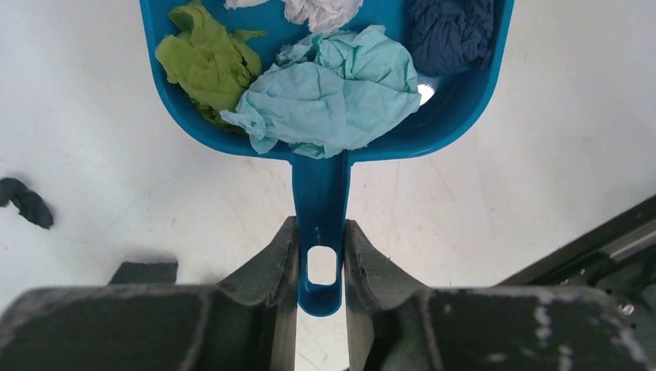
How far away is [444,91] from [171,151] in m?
0.372

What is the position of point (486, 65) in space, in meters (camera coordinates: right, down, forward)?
(0.052, -0.040, 0.109)

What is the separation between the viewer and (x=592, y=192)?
340 millimetres

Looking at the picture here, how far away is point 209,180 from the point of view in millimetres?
403

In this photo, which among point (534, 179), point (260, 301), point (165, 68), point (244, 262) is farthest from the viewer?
point (244, 262)

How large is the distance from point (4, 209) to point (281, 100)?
1.820 ft

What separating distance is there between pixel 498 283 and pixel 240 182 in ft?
1.021

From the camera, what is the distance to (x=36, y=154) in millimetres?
440

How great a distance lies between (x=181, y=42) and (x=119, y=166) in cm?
38.9

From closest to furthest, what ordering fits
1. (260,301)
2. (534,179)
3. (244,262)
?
(260,301) → (534,179) → (244,262)

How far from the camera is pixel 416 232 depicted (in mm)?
368

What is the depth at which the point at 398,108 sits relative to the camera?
0.363 feet

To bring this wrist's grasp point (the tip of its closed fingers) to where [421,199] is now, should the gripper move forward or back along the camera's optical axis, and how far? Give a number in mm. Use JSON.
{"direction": "forward", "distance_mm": 217}

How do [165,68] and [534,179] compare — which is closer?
[165,68]

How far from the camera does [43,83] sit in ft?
1.424

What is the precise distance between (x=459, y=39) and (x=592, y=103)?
1.047ft

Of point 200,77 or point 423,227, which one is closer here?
point 200,77

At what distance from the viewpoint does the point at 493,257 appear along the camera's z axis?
0.357m

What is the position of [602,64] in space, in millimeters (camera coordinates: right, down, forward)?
(276, -124, 334)

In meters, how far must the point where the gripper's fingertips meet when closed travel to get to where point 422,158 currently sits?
0.244

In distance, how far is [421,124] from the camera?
127 millimetres

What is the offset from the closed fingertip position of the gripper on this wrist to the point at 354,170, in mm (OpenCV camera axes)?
(30, -36, 227)

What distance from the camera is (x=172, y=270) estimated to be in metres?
0.408

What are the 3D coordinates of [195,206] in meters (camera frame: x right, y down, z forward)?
(-0.165, 0.025, 0.407)

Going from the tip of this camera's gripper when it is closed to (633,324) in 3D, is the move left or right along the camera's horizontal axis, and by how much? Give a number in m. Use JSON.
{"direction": "right", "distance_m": 0.030}

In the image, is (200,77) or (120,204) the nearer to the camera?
(200,77)

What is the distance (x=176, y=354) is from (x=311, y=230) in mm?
96
